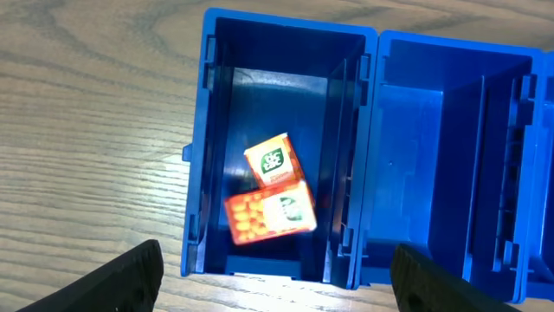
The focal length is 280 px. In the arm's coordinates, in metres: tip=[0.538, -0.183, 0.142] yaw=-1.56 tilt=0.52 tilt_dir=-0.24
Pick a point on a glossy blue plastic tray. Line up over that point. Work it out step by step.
Glossy blue plastic tray: pixel (368, 130)
Where the gripper would land: (260, 209)
Gap right in the image: about 0.059 m
Gap up in the image: about 0.053 m
Image right, in the arm's axes = (cos(yaw), sin(yaw)) = (cos(-1.56), sin(-1.56)) = (0.011, -1.000)
Image up, in the arm's axes = (-sin(yaw), cos(yaw)) = (1.000, 0.011)
Move = gap right * image right + gap up * image up = 0.059 * (0.011, -1.000) + 0.053 * (1.000, 0.011) = (0.054, -0.058) m
Goal = tip + move = (0.538, -0.183) + (0.054, -0.058) = (0.592, -0.241) m
Distance to move = sqrt(0.054^2 + (-0.058)^2) = 0.079 m
Already lined up (within 0.02 m)? 0.079 >= 0.02, so no
